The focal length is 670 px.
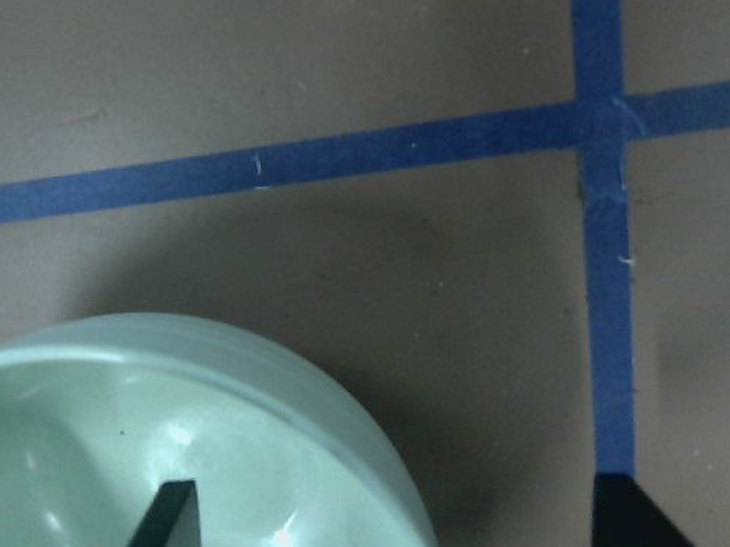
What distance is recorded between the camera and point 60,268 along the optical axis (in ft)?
0.58

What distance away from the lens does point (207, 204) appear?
16.6 centimetres

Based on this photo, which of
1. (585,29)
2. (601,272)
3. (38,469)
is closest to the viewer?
(585,29)

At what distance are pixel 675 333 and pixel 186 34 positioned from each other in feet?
0.45

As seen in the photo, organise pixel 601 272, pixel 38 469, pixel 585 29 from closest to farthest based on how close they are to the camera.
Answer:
pixel 585 29 < pixel 601 272 < pixel 38 469

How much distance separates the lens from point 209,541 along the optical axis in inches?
7.82

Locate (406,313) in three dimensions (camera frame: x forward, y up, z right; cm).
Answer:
(17.1, -1.0, 1.0)

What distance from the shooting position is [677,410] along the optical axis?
0.573ft

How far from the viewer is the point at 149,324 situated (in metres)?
0.15

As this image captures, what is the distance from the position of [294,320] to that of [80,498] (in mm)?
85

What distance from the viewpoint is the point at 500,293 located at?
167mm

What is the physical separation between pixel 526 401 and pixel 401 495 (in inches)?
2.07

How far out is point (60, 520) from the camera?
192mm

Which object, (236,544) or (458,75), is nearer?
(458,75)

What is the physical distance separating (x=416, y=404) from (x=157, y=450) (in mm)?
74

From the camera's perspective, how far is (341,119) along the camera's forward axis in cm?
15.5

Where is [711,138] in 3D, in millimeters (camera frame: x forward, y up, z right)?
(148, 30, 76)

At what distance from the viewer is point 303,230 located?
0.17 metres

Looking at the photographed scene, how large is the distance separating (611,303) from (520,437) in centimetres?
4.4

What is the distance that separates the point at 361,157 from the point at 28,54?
0.273ft

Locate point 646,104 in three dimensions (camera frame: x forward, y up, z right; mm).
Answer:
(147, 37, 61)

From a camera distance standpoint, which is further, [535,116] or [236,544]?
[236,544]
